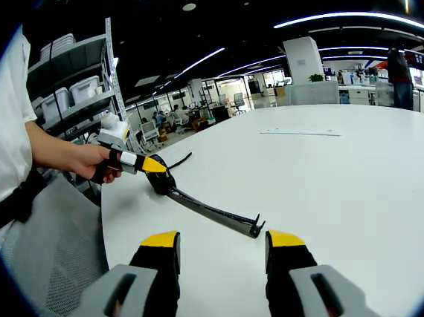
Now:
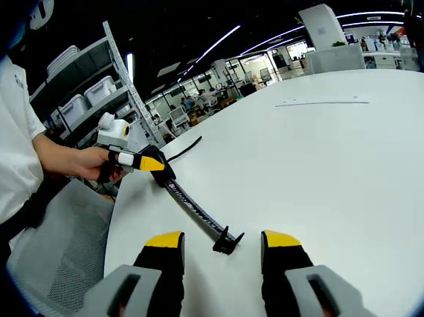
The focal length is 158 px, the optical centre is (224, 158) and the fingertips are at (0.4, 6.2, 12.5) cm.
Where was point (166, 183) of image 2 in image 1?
[166, 190]
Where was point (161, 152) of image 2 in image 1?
[160, 157]
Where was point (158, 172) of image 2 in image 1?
[157, 176]
